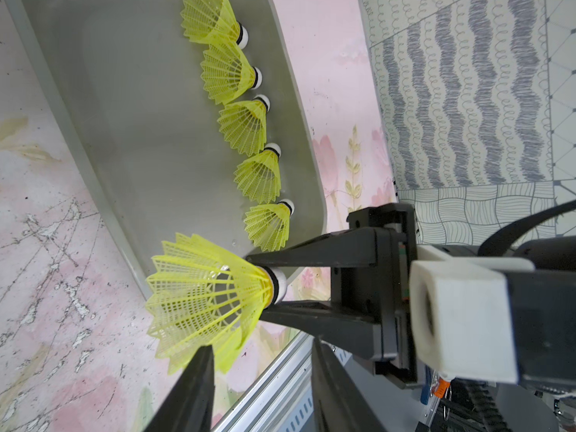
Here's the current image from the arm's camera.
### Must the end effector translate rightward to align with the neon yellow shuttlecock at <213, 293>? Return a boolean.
False

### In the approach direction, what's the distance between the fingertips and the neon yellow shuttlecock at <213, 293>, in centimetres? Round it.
4 centimetres

